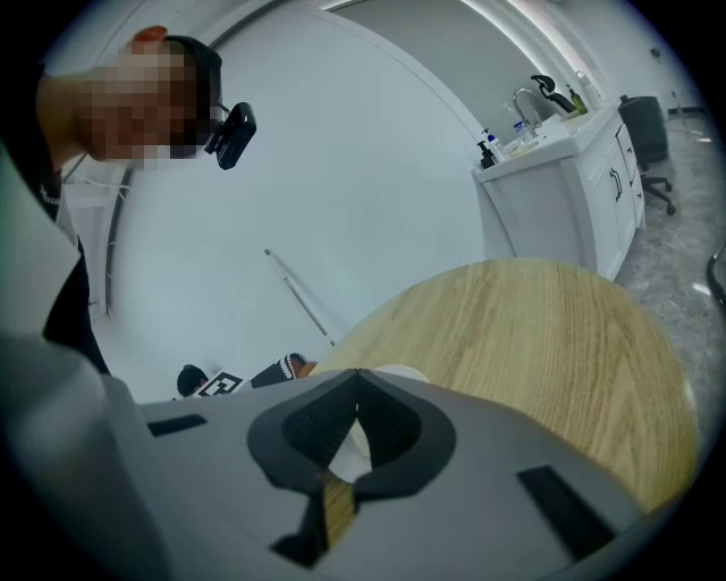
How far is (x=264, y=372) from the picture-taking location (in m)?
0.974

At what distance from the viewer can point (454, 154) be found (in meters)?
0.603

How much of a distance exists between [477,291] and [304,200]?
0.747 meters

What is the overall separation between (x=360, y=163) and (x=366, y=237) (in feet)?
1.072

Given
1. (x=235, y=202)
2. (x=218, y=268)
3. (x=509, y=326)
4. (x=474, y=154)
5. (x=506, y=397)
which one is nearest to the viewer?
(x=506, y=397)

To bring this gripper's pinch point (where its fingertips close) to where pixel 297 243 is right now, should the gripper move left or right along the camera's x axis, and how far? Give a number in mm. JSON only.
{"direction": "left", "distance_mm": 292}

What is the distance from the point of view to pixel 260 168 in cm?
64.4

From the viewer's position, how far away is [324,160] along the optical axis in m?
0.638

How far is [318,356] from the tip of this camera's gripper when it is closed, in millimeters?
966

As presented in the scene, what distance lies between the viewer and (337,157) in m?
0.632

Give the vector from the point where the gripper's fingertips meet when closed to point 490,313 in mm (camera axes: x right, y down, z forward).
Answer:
(172, -21, 82)

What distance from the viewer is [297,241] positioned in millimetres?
755

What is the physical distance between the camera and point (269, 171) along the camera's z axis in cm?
65.1

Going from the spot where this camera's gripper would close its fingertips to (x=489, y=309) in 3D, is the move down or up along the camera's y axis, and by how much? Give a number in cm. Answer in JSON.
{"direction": "up", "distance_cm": 2.6}

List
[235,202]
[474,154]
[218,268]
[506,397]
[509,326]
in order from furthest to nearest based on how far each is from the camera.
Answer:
1. [218,268]
2. [235,202]
3. [474,154]
4. [509,326]
5. [506,397]

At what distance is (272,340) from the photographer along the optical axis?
0.948 metres

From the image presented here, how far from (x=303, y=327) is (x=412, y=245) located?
27.67 inches

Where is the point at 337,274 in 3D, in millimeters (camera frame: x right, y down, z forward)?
(-115, -71, 801)

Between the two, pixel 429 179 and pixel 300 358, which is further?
pixel 300 358

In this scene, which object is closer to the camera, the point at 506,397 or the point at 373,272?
the point at 506,397

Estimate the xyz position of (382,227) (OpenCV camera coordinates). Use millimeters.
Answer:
(92, -271, 727)

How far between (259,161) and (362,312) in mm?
907

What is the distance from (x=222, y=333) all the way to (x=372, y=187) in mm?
1261

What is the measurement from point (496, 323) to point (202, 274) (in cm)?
131.4

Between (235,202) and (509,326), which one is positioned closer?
(509,326)

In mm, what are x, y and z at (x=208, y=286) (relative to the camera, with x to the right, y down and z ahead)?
(-947, -15, 848)

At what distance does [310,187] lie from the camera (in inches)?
26.68
